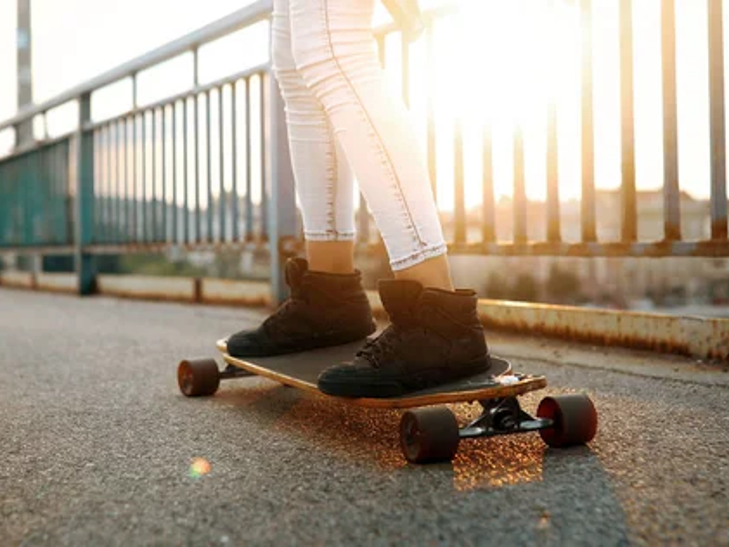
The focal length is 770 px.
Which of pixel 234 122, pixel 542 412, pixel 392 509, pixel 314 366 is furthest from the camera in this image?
pixel 234 122

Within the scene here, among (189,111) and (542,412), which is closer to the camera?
(542,412)

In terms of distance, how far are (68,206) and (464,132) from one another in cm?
416

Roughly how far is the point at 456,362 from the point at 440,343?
0.13 ft

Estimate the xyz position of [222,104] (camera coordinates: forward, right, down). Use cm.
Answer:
(416, -77, -91)

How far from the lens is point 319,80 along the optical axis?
146 centimetres

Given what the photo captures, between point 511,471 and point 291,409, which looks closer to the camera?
point 511,471

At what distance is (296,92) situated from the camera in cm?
173

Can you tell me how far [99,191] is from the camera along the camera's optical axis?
18.3 feet

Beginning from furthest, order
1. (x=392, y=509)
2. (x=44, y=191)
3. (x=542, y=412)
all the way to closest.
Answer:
(x=44, y=191) → (x=542, y=412) → (x=392, y=509)

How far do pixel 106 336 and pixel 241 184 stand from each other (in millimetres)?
1405

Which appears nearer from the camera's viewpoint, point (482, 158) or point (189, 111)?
point (482, 158)

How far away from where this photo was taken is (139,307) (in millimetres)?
4342

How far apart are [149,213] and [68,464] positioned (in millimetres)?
3998

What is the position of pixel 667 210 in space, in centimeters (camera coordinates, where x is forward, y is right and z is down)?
(212, 82, -17)

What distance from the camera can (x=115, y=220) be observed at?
17.5 feet

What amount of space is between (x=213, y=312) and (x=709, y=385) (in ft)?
8.44

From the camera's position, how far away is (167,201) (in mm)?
4800

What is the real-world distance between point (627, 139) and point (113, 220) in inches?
157

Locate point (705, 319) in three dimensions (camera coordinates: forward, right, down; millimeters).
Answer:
(2057, 899, 121)

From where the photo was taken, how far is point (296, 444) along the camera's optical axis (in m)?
1.26

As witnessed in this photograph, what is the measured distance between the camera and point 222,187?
4194 mm

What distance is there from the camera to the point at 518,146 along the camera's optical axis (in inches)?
102
